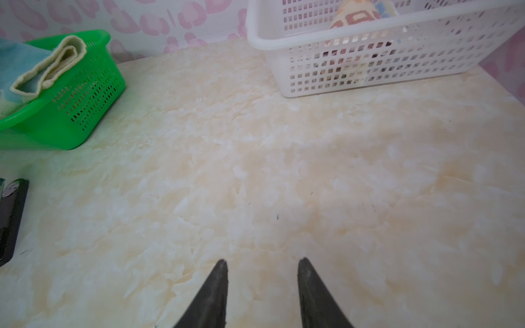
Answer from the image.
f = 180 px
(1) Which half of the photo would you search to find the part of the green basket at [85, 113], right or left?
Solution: Left.
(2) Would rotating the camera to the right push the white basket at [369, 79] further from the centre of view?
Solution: No.
